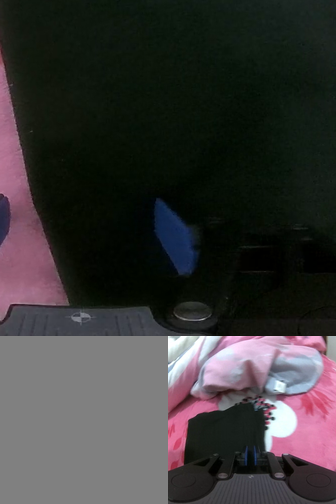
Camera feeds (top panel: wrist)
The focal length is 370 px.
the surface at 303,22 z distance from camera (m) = 0.157
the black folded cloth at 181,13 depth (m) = 0.149
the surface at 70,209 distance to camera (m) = 0.146
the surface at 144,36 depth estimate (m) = 0.148
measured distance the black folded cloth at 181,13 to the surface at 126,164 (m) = 0.069
